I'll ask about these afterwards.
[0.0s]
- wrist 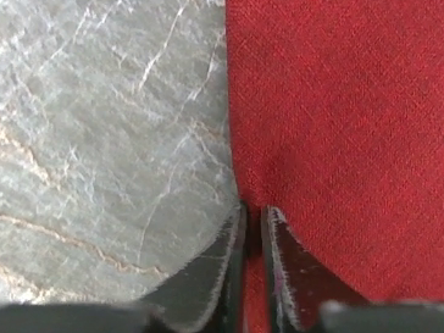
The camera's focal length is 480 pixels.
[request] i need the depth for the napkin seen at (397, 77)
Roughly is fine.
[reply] 15 centimetres
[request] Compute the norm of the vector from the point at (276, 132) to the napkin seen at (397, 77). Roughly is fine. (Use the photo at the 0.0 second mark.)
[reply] 5 centimetres
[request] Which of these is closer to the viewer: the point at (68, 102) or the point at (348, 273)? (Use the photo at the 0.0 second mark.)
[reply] The point at (68, 102)
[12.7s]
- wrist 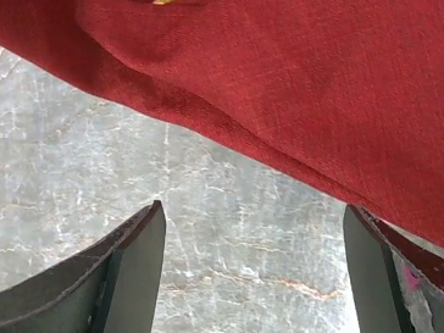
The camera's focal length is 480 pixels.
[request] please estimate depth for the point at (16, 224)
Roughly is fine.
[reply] 39 centimetres
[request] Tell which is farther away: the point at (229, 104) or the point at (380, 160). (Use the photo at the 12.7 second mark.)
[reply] The point at (229, 104)
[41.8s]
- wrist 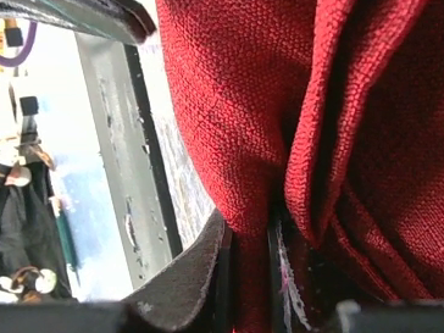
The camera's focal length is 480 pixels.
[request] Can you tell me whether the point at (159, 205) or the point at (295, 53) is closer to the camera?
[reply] The point at (295, 53)
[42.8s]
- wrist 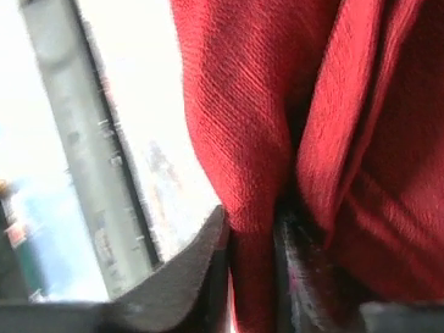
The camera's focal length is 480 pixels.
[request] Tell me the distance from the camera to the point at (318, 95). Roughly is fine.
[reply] 11 centimetres
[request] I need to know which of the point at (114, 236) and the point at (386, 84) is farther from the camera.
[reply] The point at (114, 236)
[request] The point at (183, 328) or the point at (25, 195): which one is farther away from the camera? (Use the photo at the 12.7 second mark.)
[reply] The point at (25, 195)
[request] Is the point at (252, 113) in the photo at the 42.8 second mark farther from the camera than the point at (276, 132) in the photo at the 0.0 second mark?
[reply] No
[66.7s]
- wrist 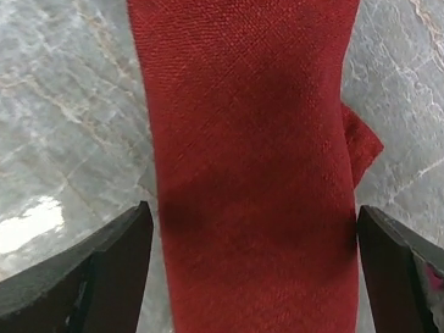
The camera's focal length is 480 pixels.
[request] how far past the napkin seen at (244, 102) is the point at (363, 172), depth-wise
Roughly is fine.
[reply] 5 centimetres
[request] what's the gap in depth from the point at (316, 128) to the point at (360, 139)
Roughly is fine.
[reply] 4 centimetres
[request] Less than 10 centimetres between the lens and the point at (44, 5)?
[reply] No
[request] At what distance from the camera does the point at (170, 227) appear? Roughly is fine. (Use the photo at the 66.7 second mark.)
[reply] 16 centimetres
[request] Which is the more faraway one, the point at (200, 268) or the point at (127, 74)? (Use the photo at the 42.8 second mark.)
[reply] The point at (127, 74)
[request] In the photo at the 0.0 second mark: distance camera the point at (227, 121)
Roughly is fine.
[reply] 15 centimetres
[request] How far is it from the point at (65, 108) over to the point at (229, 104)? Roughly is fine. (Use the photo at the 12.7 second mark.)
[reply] 17 centimetres
